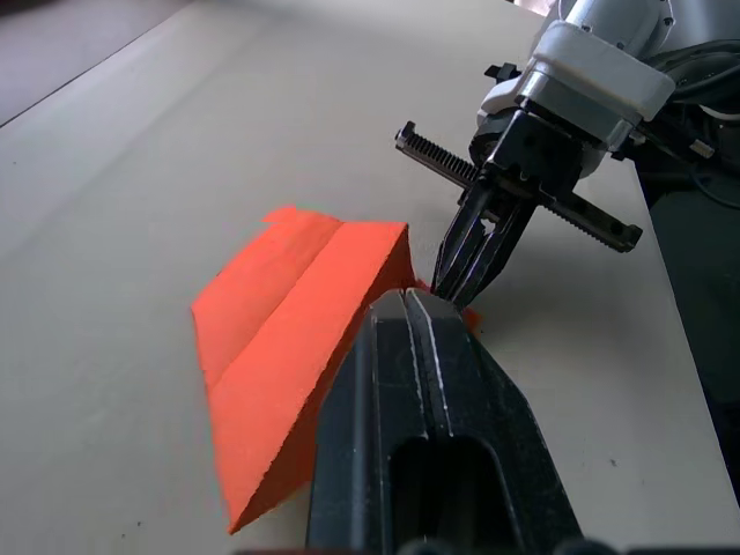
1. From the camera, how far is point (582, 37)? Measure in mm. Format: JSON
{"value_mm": 178}
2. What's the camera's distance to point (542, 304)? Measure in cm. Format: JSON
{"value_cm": 25}
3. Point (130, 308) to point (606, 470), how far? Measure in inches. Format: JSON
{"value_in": 9}
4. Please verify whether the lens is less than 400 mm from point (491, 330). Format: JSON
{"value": true}
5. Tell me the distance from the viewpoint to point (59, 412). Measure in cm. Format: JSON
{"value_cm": 16}
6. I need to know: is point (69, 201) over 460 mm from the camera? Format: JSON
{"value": false}
